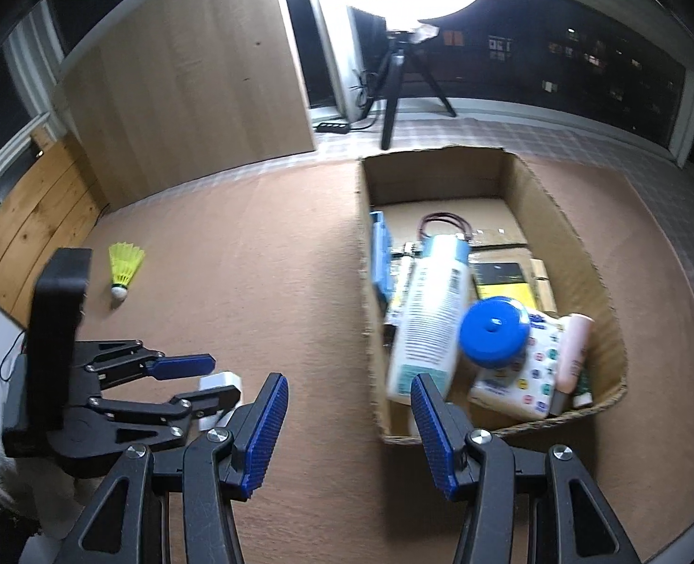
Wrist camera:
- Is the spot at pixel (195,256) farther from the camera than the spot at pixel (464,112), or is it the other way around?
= spot at pixel (464,112)
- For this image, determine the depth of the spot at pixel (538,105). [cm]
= 42.1
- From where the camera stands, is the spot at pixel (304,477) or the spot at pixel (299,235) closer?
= spot at pixel (304,477)
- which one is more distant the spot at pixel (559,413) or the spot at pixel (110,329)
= spot at pixel (110,329)
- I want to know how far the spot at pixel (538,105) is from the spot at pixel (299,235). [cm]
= 56.2
